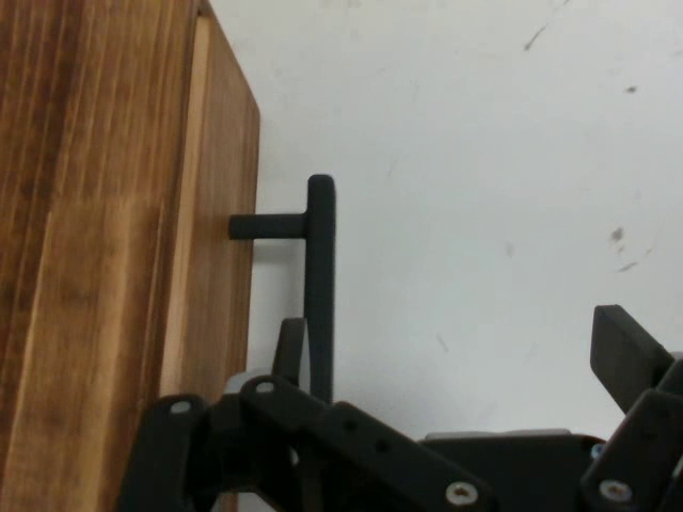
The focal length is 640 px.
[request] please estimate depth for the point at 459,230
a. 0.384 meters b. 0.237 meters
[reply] a. 0.384 meters
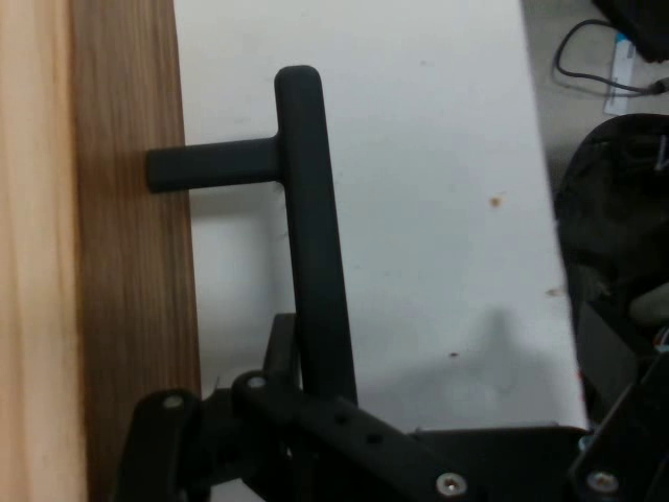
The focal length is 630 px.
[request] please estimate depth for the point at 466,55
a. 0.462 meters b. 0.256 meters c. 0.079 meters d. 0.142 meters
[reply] b. 0.256 meters
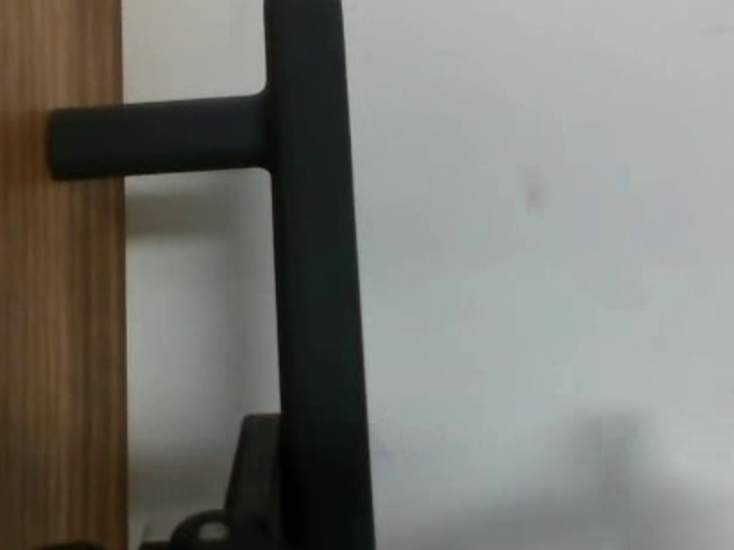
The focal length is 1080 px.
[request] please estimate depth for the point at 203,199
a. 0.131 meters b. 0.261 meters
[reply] b. 0.261 meters
